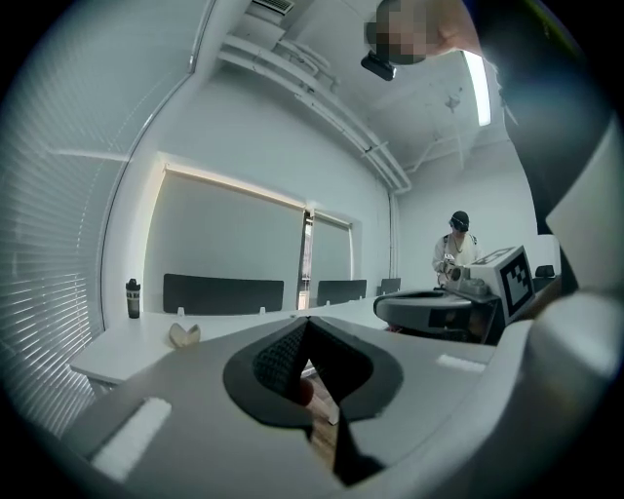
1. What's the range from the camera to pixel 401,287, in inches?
102.8 inches from the camera.
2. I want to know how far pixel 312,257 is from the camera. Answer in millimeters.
Estimated at 1621 millimeters.
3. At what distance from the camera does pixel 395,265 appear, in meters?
Approximately 2.613 meters.
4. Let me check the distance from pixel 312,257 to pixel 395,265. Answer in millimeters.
Around 1918 millimeters, point to point.
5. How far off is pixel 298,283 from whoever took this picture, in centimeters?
Its depth is about 145.9 centimeters.
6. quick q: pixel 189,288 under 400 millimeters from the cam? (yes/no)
no
